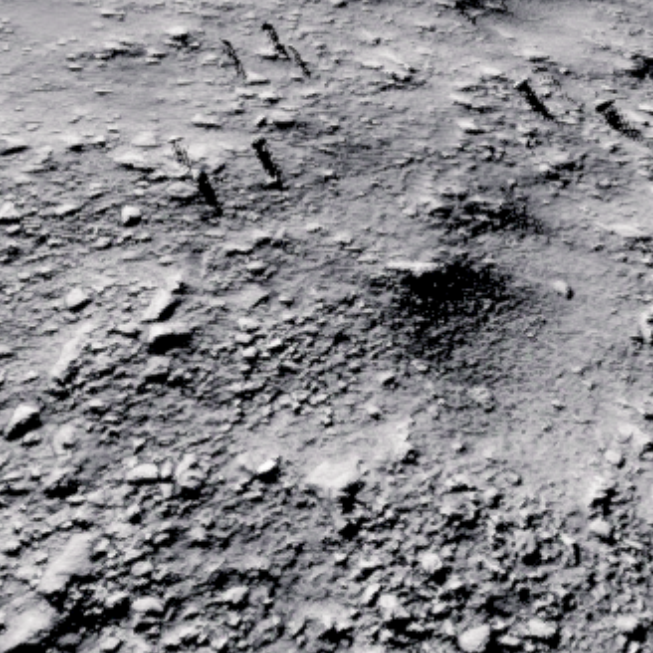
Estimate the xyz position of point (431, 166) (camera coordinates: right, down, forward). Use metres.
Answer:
(0.31, -0.48, 1.99)

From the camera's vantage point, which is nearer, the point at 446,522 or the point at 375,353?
the point at 446,522

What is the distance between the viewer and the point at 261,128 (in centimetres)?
197

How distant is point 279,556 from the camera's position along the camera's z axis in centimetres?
99

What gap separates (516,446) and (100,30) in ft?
6.64

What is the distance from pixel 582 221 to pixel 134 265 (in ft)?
4.26

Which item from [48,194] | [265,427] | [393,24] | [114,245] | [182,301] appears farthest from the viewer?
[393,24]

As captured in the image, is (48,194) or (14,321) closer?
(14,321)

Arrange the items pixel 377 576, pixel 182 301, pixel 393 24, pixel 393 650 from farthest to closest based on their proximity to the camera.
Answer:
pixel 393 24 > pixel 182 301 > pixel 377 576 > pixel 393 650

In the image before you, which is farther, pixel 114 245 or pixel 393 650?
pixel 114 245

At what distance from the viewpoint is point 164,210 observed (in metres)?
1.58

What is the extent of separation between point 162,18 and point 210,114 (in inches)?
29.6

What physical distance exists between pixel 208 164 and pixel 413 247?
0.61 metres

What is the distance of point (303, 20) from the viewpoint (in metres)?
2.69

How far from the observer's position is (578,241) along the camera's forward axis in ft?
6.08

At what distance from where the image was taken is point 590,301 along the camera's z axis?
1659 mm

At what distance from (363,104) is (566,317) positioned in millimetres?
1062

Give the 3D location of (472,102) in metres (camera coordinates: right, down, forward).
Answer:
(0.52, -0.80, 2.39)

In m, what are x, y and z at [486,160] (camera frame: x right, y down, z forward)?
(0.50, -0.52, 2.09)

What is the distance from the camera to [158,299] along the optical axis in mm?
1348

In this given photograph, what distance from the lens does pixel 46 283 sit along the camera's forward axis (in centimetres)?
132

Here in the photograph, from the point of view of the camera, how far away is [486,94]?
2.46m

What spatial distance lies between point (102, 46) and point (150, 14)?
0.37 m
